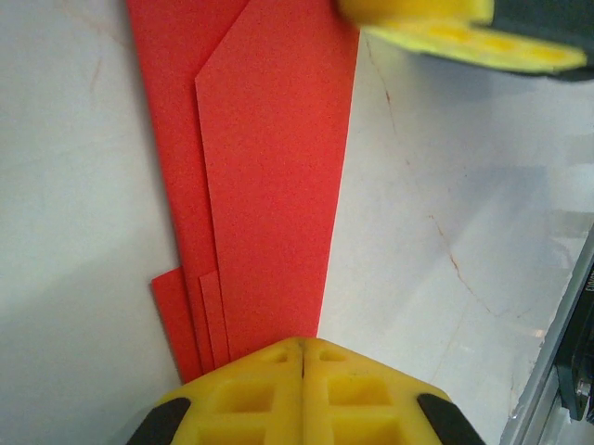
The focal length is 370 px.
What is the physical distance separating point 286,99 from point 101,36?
4.0 centimetres

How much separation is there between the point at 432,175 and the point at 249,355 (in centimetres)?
9.4

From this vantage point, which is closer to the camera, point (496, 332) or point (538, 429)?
point (496, 332)

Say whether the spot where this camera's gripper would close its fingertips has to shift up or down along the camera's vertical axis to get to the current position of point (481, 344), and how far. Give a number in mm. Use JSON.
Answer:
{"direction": "down", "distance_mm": 24}

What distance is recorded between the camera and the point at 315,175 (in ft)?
0.317

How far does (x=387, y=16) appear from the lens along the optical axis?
86 mm

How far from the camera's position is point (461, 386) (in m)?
0.163

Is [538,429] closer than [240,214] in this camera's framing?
No

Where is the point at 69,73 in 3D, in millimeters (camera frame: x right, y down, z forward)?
(-38, -25, 60)

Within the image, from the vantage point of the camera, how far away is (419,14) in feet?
0.262

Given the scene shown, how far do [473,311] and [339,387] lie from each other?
11.9 cm

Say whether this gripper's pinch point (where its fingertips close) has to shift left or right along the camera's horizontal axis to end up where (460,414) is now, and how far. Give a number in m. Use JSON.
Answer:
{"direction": "right", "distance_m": 0.025}

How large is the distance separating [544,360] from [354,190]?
0.736 feet

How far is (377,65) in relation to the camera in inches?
4.37

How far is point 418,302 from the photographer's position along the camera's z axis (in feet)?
0.441

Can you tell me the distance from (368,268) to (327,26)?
2.76 inches

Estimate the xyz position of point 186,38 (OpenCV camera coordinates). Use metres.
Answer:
(-0.022, -0.036, 0.071)

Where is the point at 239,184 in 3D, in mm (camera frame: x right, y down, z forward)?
(-13, -8, 81)

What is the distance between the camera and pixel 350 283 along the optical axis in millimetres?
109

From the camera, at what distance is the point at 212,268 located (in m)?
0.079

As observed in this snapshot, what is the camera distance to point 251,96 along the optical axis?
82 mm

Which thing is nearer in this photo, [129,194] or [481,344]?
[129,194]

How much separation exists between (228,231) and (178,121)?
0.025 m

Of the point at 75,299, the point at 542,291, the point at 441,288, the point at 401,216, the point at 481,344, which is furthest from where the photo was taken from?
the point at 542,291

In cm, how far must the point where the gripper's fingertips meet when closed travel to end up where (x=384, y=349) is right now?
4.1

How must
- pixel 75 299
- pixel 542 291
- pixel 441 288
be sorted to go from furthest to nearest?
1. pixel 542 291
2. pixel 441 288
3. pixel 75 299

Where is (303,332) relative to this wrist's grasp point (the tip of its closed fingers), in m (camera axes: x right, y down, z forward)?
(0.000, -0.005, 0.004)
